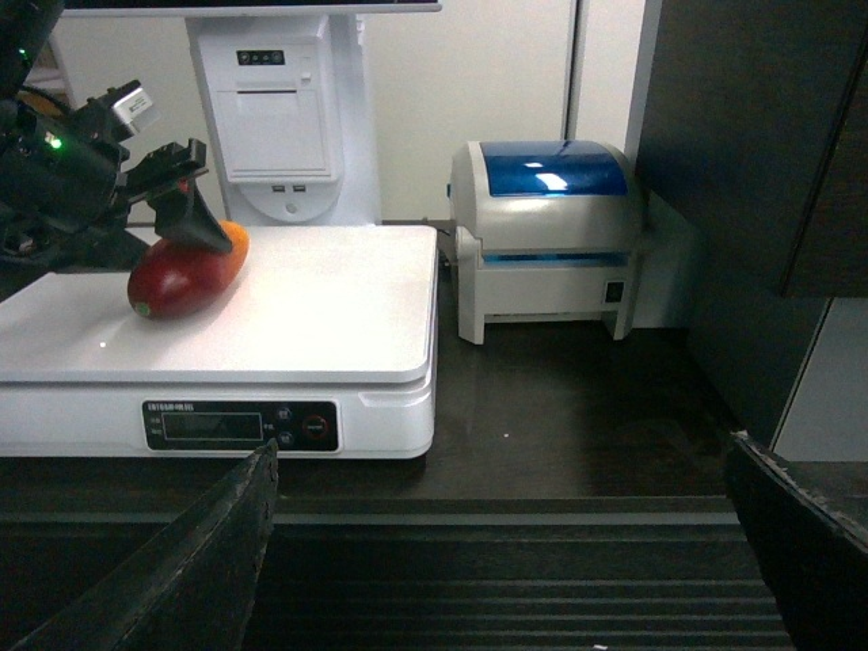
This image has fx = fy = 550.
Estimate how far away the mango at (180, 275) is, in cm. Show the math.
Physical span ≈ 8.7 cm
Edge pixels: (127, 291), (247, 256)
Span in the image = √((247 - 127)² + (291 - 256)²) = 125 px
Depth = focal length × physical span / span in the image = 550 × 8.7 / 125 = 38.3 cm
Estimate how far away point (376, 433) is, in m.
0.377
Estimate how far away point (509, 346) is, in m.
0.546
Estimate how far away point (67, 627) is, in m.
0.063
